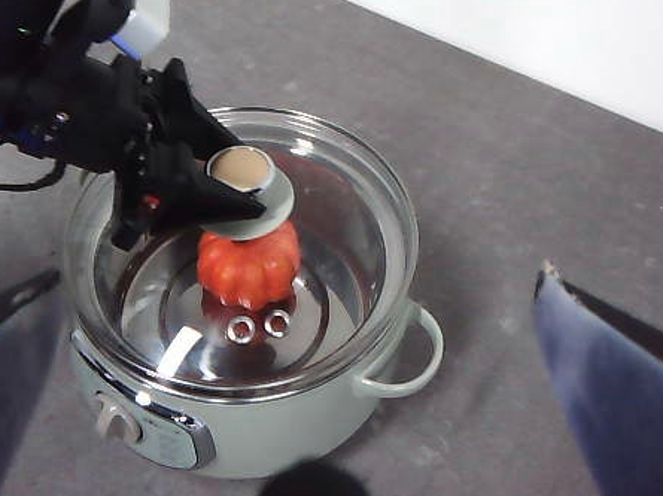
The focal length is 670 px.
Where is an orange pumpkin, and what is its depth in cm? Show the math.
Pixel: (249, 267)
Opposite edges: (199, 277), (301, 262)
Apparent size = √((301 - 199)² + (277 - 262)²) = 103 px
Physical size ≈ 7.8 cm
Distance from the camera = focal length · physical size / apparent size = 670 · 7.8 / 103 = 50.7 cm
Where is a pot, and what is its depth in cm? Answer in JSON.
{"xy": [306, 431], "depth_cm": 43.1}
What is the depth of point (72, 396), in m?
0.525
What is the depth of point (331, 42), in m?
0.872
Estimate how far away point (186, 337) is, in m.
0.538
